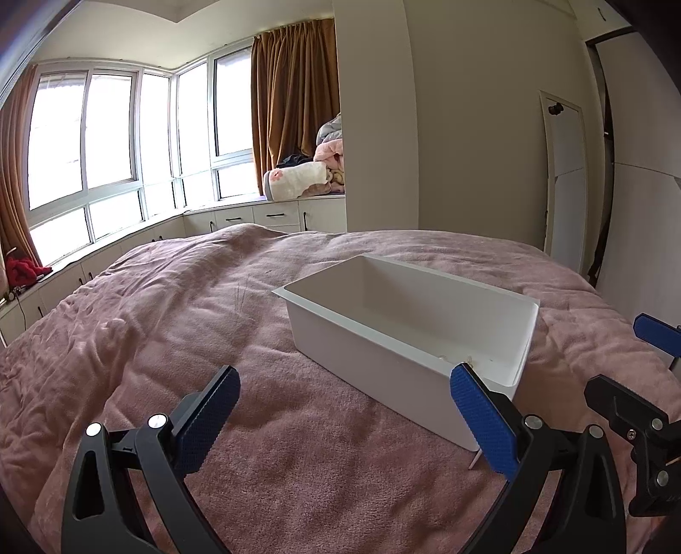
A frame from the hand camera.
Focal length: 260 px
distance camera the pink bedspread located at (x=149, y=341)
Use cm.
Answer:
Roughly 34 cm.
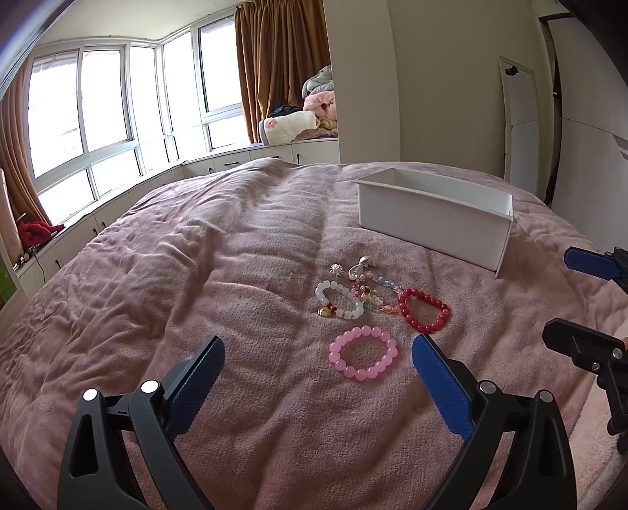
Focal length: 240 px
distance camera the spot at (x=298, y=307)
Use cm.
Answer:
Roughly 30 cm.
